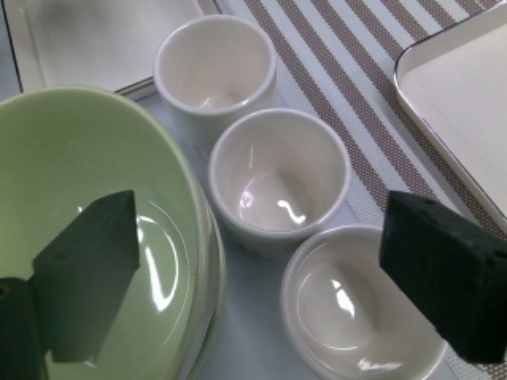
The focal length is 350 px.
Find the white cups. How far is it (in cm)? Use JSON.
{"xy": [278, 177], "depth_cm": 21.3}
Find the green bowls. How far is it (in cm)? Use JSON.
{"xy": [42, 197], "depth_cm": 15.7}
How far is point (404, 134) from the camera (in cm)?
22.3
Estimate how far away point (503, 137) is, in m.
0.213
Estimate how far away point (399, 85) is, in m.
0.230
